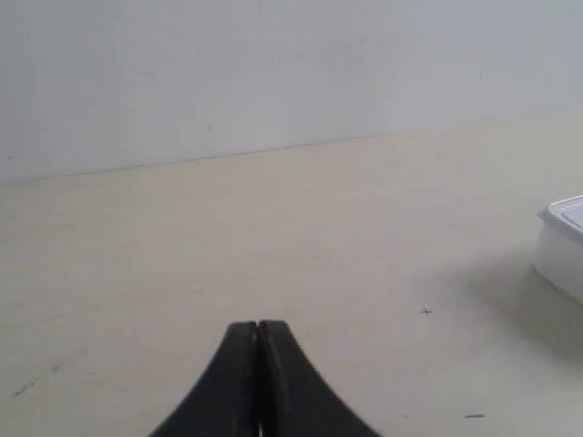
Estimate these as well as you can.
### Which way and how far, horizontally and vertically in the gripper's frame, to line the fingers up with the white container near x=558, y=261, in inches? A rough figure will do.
right: 11 inches; down: 5 inches

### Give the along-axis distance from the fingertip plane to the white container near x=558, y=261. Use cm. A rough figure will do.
32 centimeters

